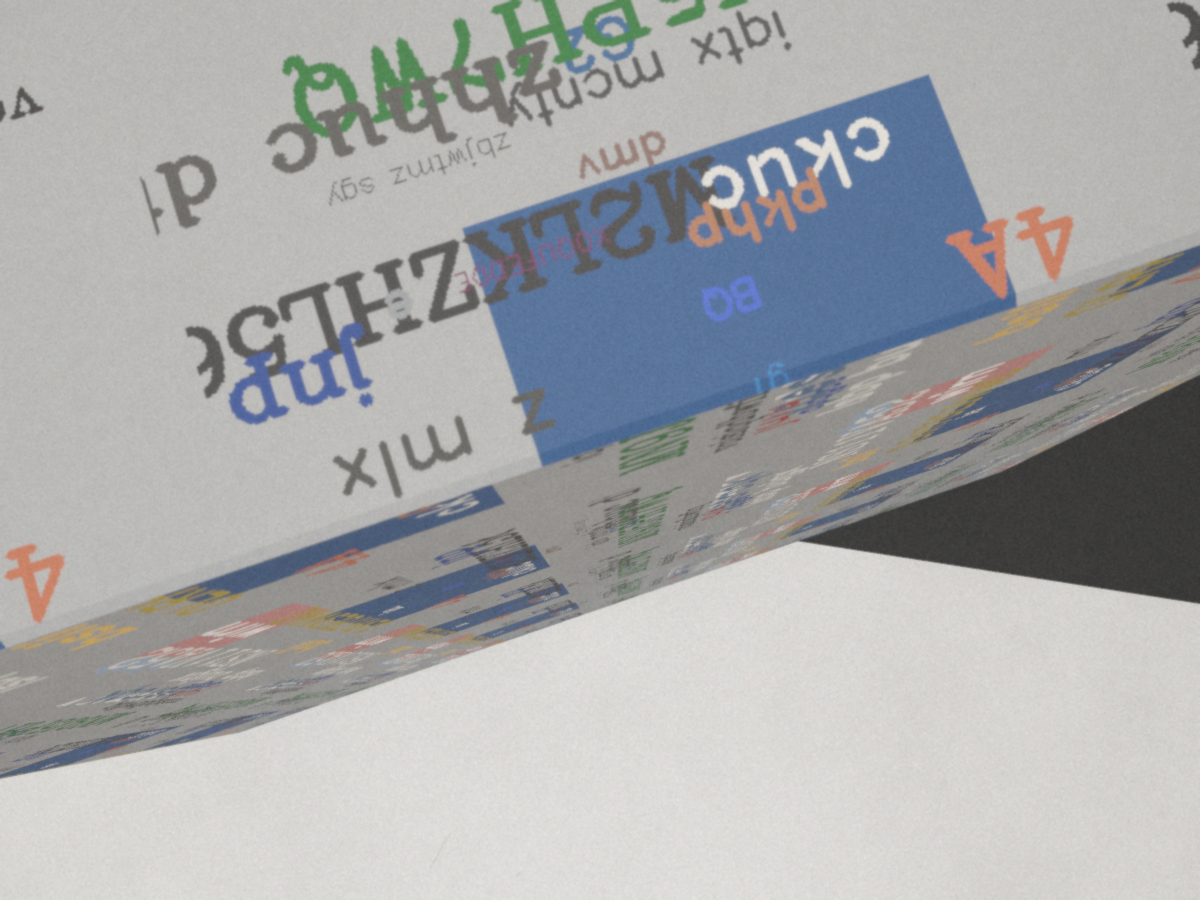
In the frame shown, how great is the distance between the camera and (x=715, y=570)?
360 millimetres

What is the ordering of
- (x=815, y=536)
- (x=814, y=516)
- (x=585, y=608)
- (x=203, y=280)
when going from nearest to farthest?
1. (x=203, y=280)
2. (x=814, y=516)
3. (x=585, y=608)
4. (x=815, y=536)

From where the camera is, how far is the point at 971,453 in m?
0.239

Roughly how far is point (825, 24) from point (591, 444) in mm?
34

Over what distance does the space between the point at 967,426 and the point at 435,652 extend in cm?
14.5

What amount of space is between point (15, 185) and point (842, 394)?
0.203ft

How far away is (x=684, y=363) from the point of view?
0.302ft

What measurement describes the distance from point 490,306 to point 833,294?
0.023m

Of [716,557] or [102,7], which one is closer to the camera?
[102,7]

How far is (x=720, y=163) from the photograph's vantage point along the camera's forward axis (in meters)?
0.094

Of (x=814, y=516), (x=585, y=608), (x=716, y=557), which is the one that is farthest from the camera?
(x=585, y=608)

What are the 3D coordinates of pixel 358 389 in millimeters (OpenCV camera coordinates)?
(-16, -4, 92)

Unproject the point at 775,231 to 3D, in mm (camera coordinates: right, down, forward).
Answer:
(12, -15, 93)

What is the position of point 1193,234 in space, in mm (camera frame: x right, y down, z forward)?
(40, -15, 93)

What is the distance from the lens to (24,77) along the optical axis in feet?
0.314

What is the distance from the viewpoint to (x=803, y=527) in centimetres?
29.6

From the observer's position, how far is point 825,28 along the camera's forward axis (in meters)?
0.096

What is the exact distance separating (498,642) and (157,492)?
261mm

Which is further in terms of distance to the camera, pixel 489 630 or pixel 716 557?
pixel 716 557

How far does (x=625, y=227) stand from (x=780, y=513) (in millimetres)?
135

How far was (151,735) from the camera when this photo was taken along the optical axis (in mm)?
239

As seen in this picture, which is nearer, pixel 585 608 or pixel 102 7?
pixel 102 7

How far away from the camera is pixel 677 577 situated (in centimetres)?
32.8
